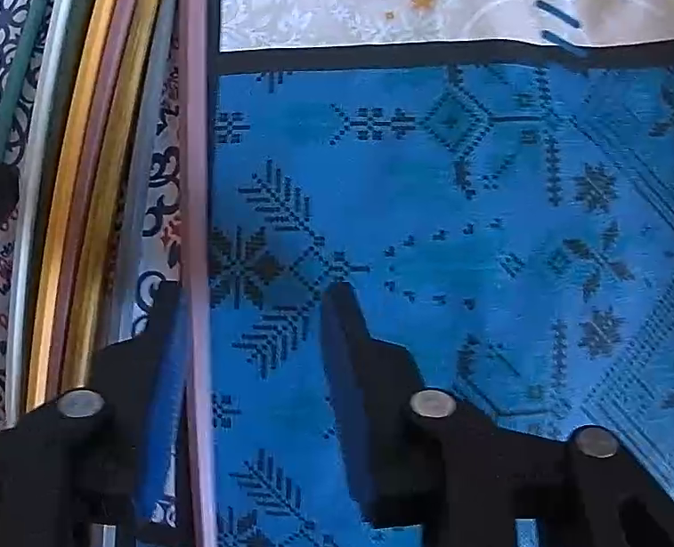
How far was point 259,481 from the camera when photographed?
5.33 inches

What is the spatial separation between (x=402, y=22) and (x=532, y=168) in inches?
2.10

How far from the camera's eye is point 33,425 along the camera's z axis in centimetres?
7.1

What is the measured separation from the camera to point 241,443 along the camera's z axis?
0.447ft

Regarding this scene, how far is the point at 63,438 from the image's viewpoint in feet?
0.226

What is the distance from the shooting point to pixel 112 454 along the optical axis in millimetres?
70

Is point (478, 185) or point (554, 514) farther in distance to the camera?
point (478, 185)

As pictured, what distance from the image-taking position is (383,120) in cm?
13.9

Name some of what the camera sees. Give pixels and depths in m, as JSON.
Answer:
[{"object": "pink chopstick", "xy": [195, 200], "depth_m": 0.136}]

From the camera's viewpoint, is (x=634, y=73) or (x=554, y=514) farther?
(x=634, y=73)

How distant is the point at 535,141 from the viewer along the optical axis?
136 millimetres

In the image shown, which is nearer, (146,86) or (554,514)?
(554,514)

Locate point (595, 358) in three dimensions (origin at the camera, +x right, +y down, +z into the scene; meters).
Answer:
(0.068, 0.025, 0.132)

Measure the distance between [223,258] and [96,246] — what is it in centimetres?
3.4

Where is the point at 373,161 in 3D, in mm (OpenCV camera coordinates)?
(10, -28, 138)

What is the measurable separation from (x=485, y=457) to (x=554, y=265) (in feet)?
0.242

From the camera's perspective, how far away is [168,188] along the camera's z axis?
0.140 meters
